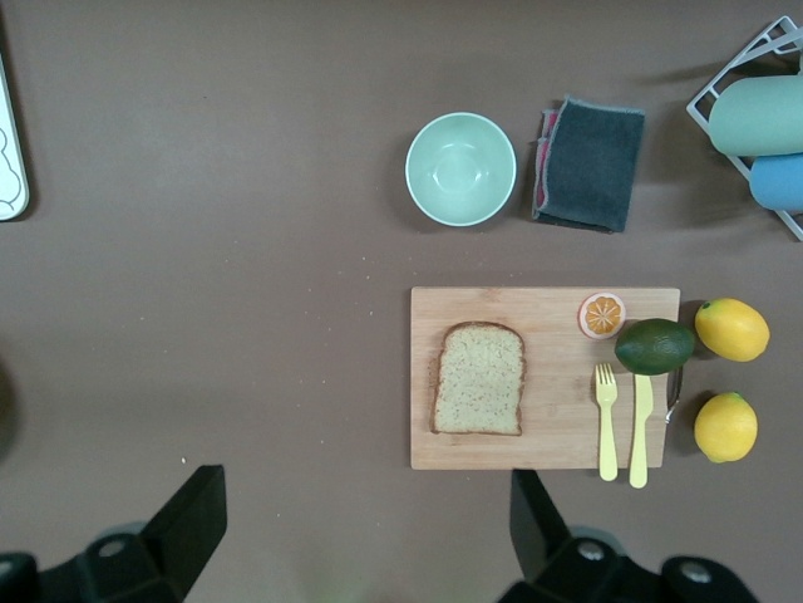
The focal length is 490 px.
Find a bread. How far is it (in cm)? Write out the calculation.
Location: (481, 363)
Edge pixels: (475, 432), (482, 322)
Apparent size = √((482 - 475)² + (432 - 322)²) = 110 px
Physical size ≈ 13.9 cm
Depth = focal length × physical size / apparent size = 490 × 13.9 / 110 = 61.9 cm
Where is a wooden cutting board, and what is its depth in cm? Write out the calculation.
Location: (558, 439)
Edge pixels: (545, 288), (545, 467)
Apparent size = 467 - 288 = 179 px
Physical size ≈ 23.6 cm
Depth = focal length × physical size / apparent size = 490 × 23.6 / 179 = 64.6 cm
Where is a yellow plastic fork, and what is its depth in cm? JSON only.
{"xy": [604, 373], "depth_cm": 59.8}
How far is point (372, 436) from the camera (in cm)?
63.8
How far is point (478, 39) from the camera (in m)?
0.549
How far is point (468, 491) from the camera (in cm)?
65.1
